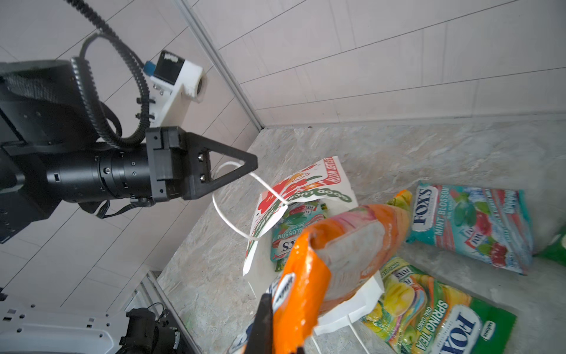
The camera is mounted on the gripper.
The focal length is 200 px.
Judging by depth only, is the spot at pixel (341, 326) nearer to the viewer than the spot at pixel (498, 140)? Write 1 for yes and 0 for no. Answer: 1
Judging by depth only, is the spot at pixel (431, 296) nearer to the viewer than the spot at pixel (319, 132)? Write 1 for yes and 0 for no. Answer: 1
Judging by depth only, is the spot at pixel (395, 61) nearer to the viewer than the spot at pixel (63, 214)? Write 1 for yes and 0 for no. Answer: 1
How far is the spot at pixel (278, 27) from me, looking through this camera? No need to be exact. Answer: 22 inches or so.
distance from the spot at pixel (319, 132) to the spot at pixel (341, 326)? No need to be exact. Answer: That's roughly 22 inches.
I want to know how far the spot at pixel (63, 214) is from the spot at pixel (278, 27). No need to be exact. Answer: About 31 inches.
